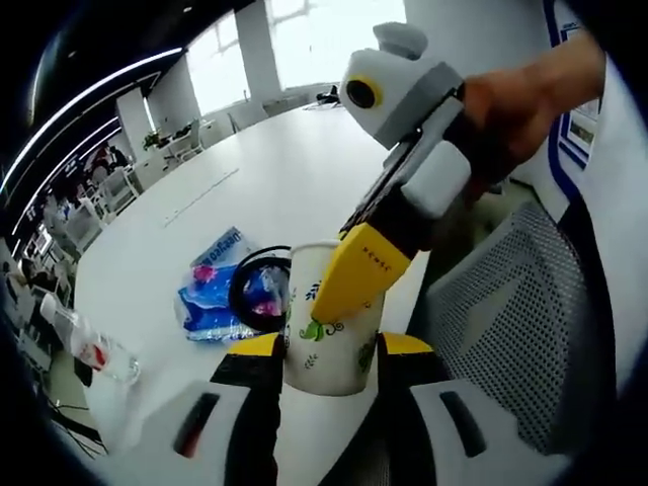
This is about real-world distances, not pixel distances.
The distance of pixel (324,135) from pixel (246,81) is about 318.4 centimeters.
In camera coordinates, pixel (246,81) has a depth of 256.6 centimeters.
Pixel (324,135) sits 72.3 centimeters from the camera.
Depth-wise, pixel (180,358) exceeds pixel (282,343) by 8.6 centimeters.
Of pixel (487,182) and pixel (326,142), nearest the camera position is pixel (487,182).
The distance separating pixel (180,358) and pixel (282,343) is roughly 20.9 centimeters.
